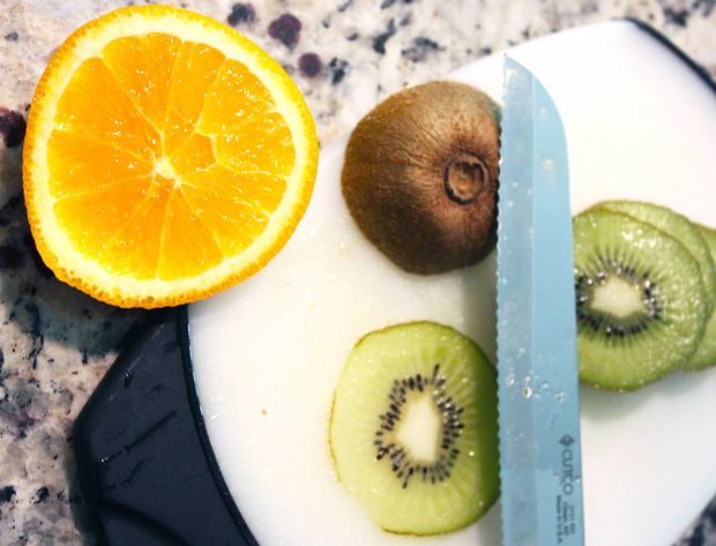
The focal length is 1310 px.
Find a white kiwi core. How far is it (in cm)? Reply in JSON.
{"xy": [420, 428], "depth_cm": 33.5}
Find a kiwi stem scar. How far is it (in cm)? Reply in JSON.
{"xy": [465, 178], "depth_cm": 31.9}
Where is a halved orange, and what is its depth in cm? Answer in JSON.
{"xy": [164, 158], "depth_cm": 31.4}
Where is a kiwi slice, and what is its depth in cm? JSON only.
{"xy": [418, 428], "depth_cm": 33.5}
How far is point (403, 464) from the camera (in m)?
0.333
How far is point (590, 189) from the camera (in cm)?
35.1
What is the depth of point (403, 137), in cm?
31.8
